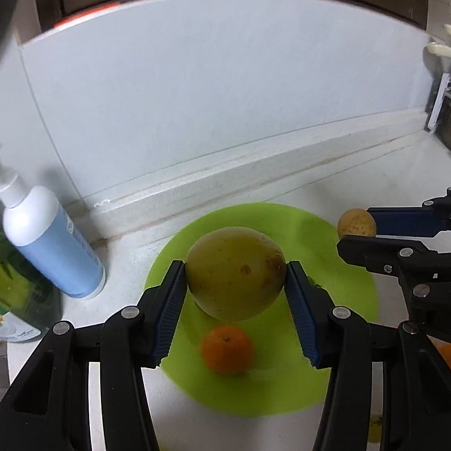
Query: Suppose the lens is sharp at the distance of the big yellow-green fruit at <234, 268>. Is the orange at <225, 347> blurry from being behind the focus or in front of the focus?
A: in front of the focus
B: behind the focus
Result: B
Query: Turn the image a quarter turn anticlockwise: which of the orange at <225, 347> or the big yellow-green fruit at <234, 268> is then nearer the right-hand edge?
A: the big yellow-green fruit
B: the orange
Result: B
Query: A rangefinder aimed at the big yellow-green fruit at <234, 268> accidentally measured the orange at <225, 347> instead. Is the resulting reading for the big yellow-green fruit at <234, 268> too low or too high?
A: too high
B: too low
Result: A
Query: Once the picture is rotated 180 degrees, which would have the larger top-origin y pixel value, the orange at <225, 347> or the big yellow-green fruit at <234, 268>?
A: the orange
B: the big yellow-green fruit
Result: B
